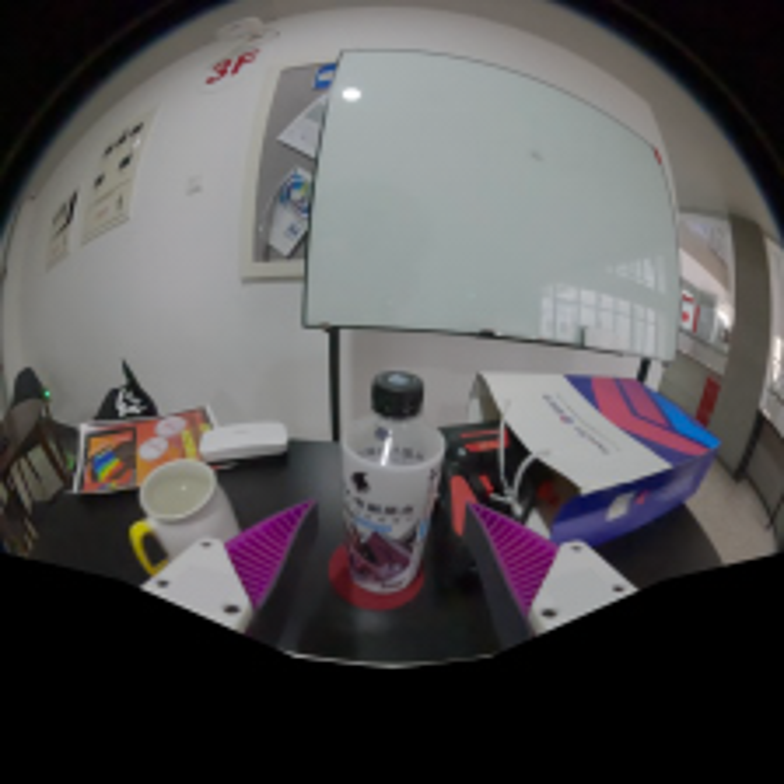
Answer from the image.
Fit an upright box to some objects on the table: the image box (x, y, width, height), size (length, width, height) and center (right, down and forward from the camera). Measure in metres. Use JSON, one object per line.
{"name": "white mug", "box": [343, 427, 101, 168], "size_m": [0.058, 0.019, 0.156], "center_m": [-0.004, 0.107, 0.202]}

